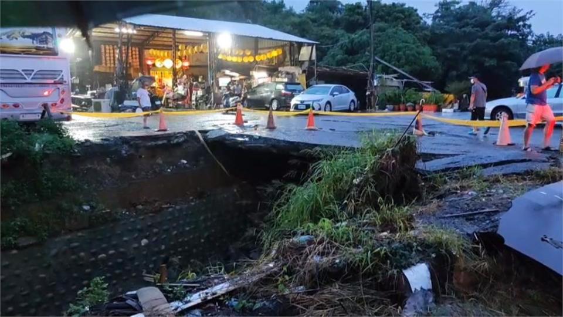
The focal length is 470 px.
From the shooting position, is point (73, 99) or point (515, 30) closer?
point (73, 99)

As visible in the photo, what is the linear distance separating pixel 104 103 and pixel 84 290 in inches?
589

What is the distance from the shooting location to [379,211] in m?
5.59

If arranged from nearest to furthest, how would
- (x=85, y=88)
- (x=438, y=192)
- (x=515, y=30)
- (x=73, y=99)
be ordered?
(x=438, y=192) < (x=73, y=99) < (x=85, y=88) < (x=515, y=30)

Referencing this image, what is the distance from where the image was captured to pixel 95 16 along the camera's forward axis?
4.64ft

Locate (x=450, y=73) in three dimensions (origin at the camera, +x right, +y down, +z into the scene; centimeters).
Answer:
(1181, -592, 3259)

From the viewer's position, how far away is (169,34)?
2972 cm

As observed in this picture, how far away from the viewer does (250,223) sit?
10117mm

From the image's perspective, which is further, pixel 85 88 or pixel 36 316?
pixel 85 88

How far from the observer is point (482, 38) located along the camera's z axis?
31094 millimetres

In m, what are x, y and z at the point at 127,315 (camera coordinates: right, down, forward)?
(-1.28, 1.31, 3.89)

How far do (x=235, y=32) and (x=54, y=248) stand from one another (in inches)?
796

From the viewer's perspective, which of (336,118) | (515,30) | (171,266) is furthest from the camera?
(515,30)

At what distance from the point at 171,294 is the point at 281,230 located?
2326 mm

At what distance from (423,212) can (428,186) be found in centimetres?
121

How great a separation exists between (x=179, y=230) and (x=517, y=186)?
236 inches

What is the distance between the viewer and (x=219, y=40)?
2567 cm

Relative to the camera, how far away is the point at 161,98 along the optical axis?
985 inches

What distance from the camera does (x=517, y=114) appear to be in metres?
15.3

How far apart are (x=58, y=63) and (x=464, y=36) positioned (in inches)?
1117

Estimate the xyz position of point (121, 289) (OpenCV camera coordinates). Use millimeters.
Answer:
(-2663, 2184, 7781)

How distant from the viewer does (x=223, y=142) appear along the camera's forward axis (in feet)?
33.0

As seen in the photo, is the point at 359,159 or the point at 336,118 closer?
the point at 359,159
